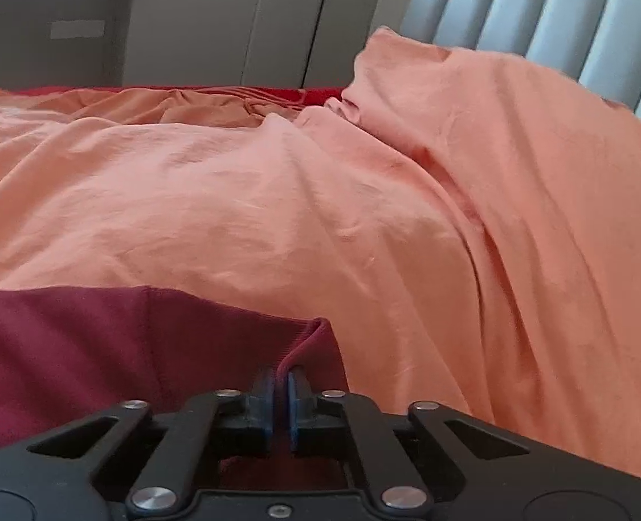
Operator: What distance separates the orange sheet at (275, 198) from the camera? Reply in plain English.
Robot: I'd estimate 266 millimeters.
Operator: Out of the headboard at (588, 11) and the maroon garment at (58, 365), which is closer in? Reply in plain English.
Robot: It's the maroon garment.
Operator: Let me know how far beyond the point at (491, 364) the point at (172, 96) sits along the viewing direction. Reply in plain English.
Robot: Roughly 647 millimeters farther from the camera.
Operator: Does the point at (176, 375) lie beyond 200 millimeters of the camera? Reply YES or NO.
Robot: NO
Operator: So which is further, the point at (425, 389) or the point at (240, 211)? Reply in plain English.
Robot: The point at (240, 211) is more distant.
Operator: Quick sanity check: the point at (484, 315) more than 100 millimeters out from the camera? Reply YES or NO.
Robot: YES
